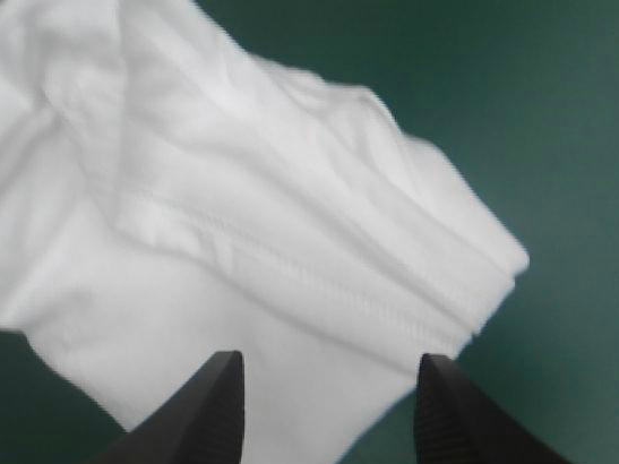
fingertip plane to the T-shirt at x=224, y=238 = 0.10 m
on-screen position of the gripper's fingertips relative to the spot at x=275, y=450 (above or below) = Above
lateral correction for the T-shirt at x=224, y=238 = Left
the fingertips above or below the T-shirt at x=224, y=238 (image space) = Below
